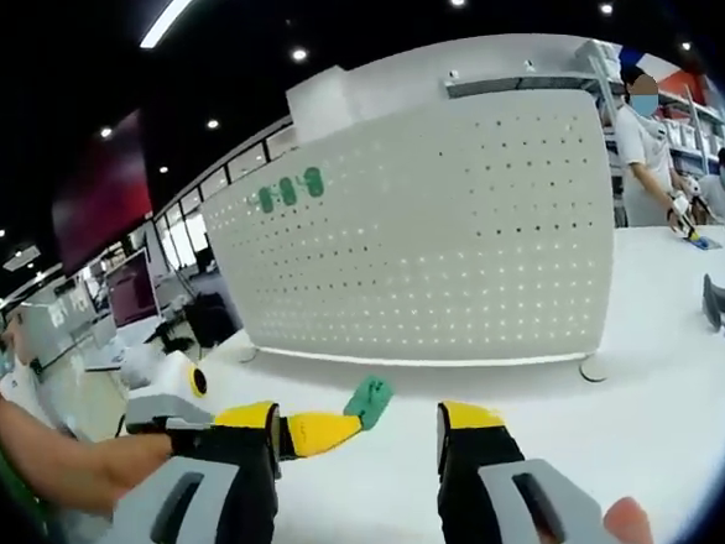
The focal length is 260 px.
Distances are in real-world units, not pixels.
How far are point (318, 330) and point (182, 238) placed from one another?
565.9 centimetres

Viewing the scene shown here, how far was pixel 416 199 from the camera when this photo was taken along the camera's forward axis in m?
0.312

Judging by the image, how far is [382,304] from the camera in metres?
0.389

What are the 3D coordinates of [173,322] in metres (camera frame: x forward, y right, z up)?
(3.618, -3.268, -0.832)

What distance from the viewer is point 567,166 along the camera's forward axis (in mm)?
216

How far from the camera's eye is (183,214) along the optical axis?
14.922ft

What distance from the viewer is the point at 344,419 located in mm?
148

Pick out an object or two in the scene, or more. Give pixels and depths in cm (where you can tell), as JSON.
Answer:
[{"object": "white table", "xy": [652, 386]}, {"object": "plate", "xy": [452, 236], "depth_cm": 31.1}, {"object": "green hook", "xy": [369, 397], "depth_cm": 16.6}, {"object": "person", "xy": [640, 139]}]

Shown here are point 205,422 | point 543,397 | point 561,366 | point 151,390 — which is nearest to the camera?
point 151,390

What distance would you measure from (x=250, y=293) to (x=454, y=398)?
0.436 m

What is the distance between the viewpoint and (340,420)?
0.146 metres

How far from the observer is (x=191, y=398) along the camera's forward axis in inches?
5.89

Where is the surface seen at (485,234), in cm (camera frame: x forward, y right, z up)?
(29.1, 14.9, 4.7)

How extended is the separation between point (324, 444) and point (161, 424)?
4.56 inches

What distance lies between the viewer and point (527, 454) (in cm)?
18.8

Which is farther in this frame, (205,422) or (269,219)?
(269,219)

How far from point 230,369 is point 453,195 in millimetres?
570

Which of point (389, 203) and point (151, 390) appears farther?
point (389, 203)
